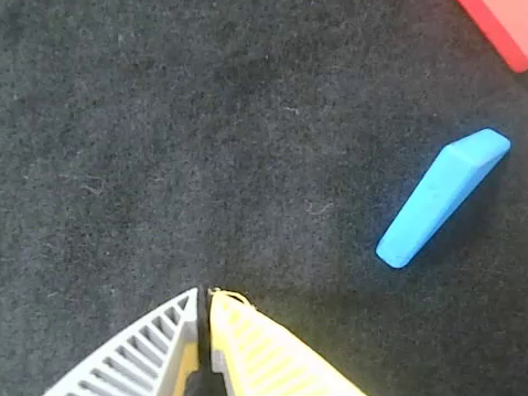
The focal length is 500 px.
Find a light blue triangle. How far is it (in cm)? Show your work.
Position in the image: (441, 196)
Opposite edges: (379, 258), (493, 130)
Size in pixels = √((493 - 379)² + (258 - 130)²) = 171 px
Actual size ≈ 4.6 cm
Distance = focal length × actual size / size in pixels = 500 × 4.6 / 171 = 13.5 cm
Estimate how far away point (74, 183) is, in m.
0.143
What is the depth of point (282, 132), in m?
0.141
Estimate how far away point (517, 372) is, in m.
0.129
